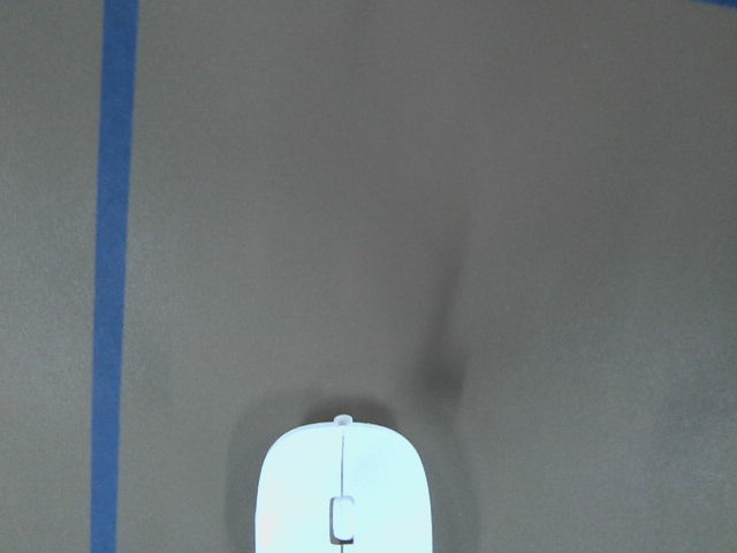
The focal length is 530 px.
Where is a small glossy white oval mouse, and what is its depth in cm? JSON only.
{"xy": [341, 483], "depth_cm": 17.2}
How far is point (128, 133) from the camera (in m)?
0.167
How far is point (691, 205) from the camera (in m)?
0.163
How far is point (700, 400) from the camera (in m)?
0.181
